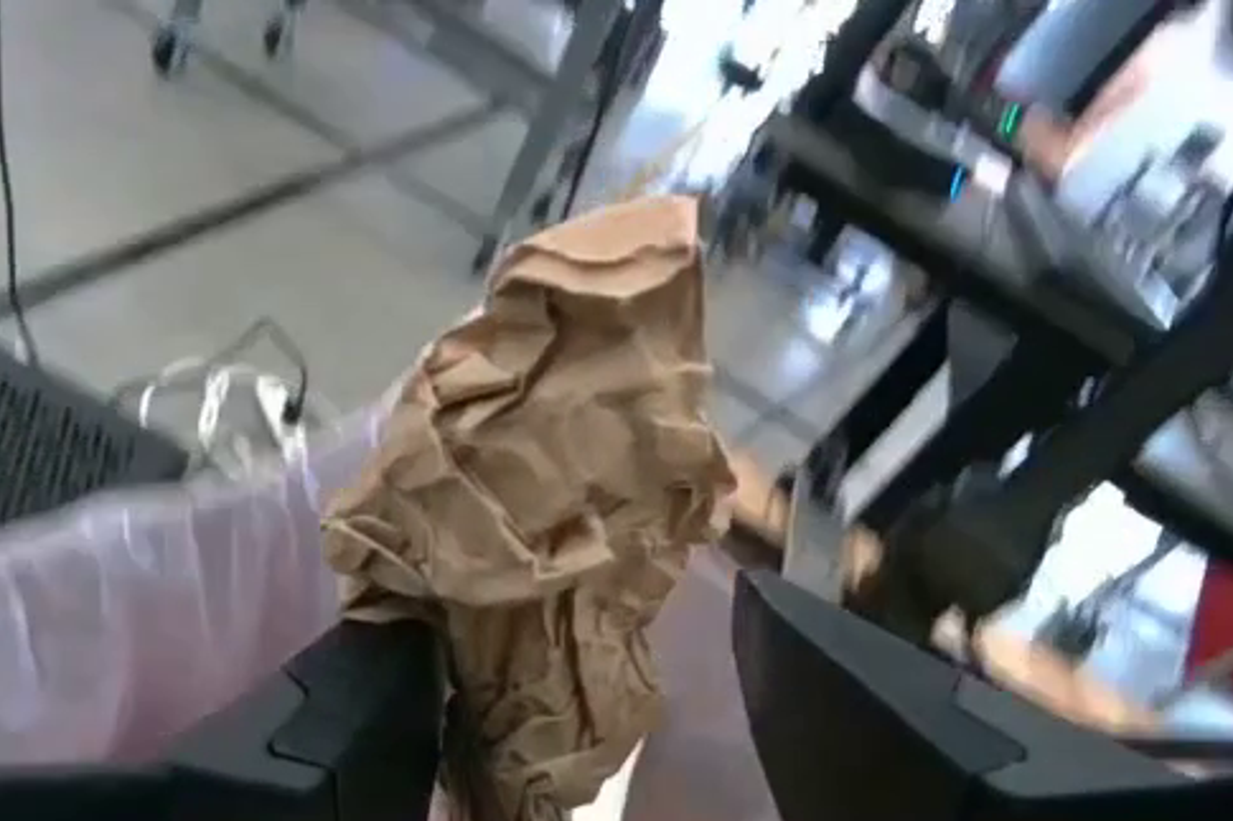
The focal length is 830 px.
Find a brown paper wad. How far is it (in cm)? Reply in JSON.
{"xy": [550, 509], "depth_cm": 8.6}
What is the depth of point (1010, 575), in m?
0.517
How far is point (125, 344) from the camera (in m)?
1.647
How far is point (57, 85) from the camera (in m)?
2.213
